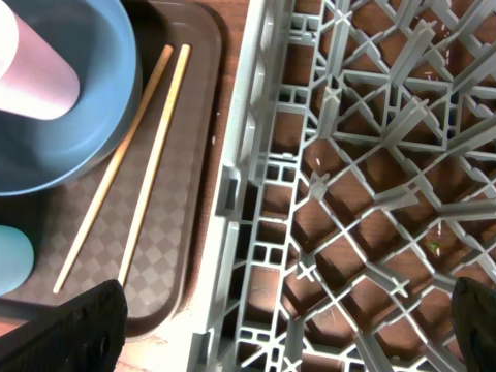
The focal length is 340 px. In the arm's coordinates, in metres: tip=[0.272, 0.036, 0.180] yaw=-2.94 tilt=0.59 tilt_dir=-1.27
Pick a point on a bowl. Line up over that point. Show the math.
Bowl: at (21, 154)
Where the gripper would land: (296, 263)
Offset right in the picture ~ -0.252 m
Offset up in the picture ~ 0.093 m
Picture right, in the arm's axes = (cos(yaw), sin(yaw)) = (cos(-2.94), sin(-2.94)) = (-0.980, -0.200)
Picture up, in the arm's axes = (-sin(yaw), cos(yaw)) = (0.200, -0.980)
Move = offset right * picture right + offset up * picture up = -0.252 * (-0.980, -0.200) + 0.093 * (0.200, -0.980) = (0.266, -0.041) m
New position = tip + move = (0.272, 0.036) + (0.266, -0.041) = (0.538, -0.005) m
Distance to move = sqrt(0.266**2 + (-0.041)**2) = 0.269 m
Lined up already (within 0.02 m)? 0.269 >= 0.02, so no
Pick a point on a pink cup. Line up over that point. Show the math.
Pink cup: at (13, 76)
Where the gripper would land: (296, 263)
Offset right in the picture ~ -0.195 m
Offset up in the picture ~ 0.130 m
Picture right, in the arm's axes = (cos(yaw), sin(yaw)) = (cos(-2.94), sin(-2.94)) = (-0.980, -0.200)
Picture up, in the arm's axes = (-sin(yaw), cos(yaw)) = (0.200, -0.980)
Move = offset right * picture right + offset up * picture up = -0.195 * (-0.980, -0.200) + 0.130 * (0.200, -0.980) = (0.217, -0.088) m
New position = tip + move = (0.272, 0.036) + (0.217, -0.088) = (0.489, -0.052) m
Distance to move = sqrt(0.217**2 + (-0.088)**2) = 0.234 m
Lined up already (within 0.02 m)? 0.234 >= 0.02, so no
